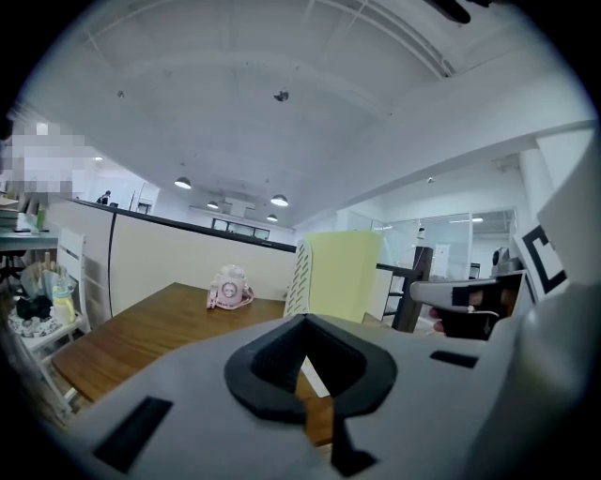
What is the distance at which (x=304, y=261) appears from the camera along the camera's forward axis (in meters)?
0.369

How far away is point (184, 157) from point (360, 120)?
5354 mm

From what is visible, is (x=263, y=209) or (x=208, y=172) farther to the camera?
(x=263, y=209)

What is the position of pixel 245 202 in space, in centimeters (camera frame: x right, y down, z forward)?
(-255.0, -175.0, 601.4)

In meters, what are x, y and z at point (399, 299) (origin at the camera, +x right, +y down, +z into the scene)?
(0.919, 0.549, 1.131)

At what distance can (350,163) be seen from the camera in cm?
279.7

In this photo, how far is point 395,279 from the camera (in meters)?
1.078

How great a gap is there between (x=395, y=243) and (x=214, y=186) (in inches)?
280.55

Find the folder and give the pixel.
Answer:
(342,277)

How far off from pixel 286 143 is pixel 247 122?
41.91 inches

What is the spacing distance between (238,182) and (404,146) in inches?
214.09

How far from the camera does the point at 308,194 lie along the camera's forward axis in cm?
520.2

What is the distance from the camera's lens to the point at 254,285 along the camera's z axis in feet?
2.150

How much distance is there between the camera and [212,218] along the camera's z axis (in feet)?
19.093

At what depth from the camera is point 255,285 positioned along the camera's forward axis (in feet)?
2.156

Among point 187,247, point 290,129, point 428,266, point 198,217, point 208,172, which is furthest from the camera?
point 198,217

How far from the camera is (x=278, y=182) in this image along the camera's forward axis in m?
4.835

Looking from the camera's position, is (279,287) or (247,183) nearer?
(279,287)
